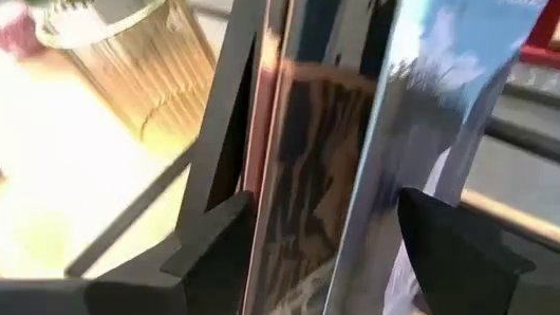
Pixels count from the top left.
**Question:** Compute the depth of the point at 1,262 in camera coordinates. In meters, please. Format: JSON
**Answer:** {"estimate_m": 0.422}

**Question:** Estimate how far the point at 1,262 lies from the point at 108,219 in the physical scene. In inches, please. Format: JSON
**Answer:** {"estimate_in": 11.9}

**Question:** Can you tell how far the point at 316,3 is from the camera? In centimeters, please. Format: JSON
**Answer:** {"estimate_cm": 9.2}

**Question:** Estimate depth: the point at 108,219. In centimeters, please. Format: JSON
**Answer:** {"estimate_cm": 22.7}

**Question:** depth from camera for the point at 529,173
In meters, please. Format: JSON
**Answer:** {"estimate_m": 1.126}

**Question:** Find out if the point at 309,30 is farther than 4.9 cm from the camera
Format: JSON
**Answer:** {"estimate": true}

